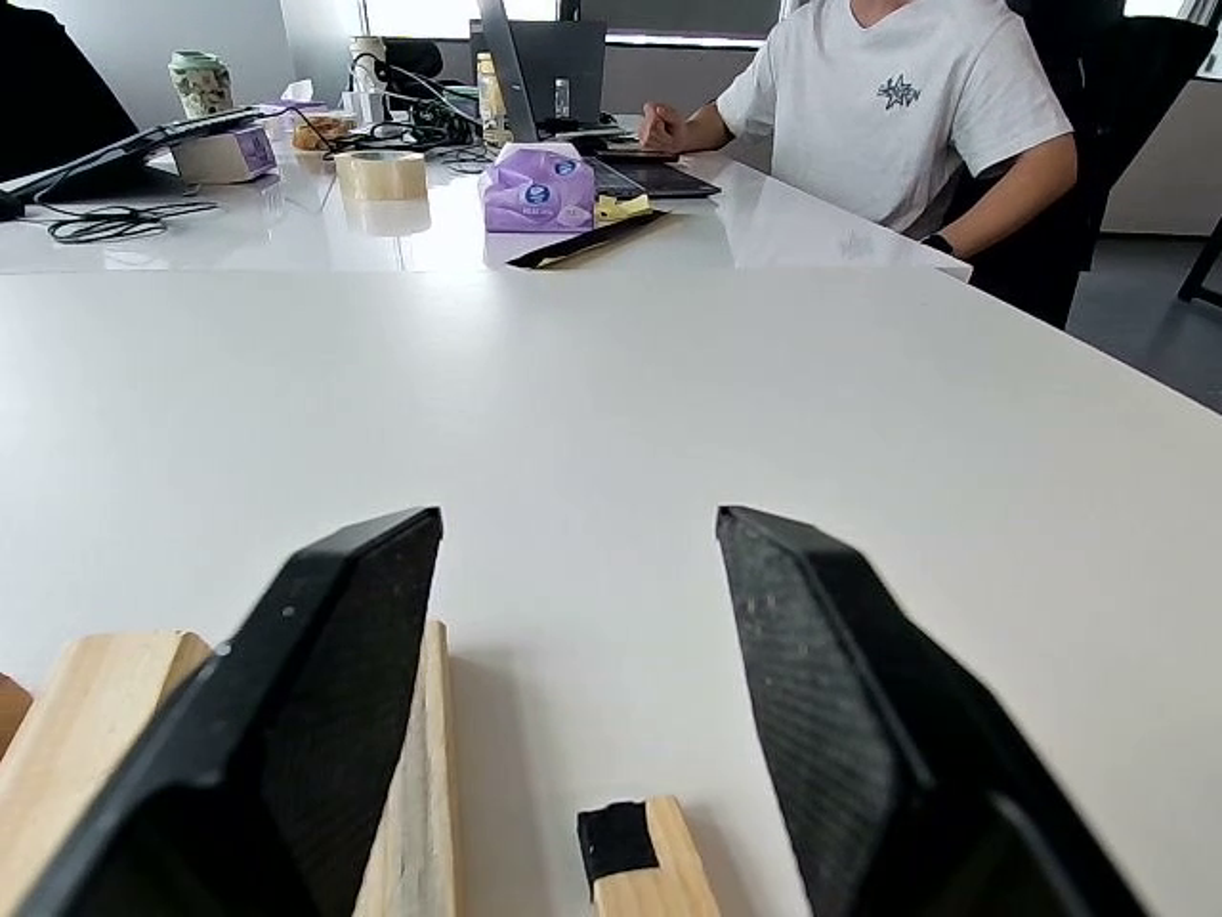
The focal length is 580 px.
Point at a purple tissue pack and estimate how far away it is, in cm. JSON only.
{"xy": [537, 190], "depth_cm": 58.1}
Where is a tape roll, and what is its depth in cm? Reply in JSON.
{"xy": [371, 172], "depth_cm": 70.5}
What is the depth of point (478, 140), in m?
1.071
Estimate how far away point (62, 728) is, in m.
0.135
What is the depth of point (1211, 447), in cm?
27.7
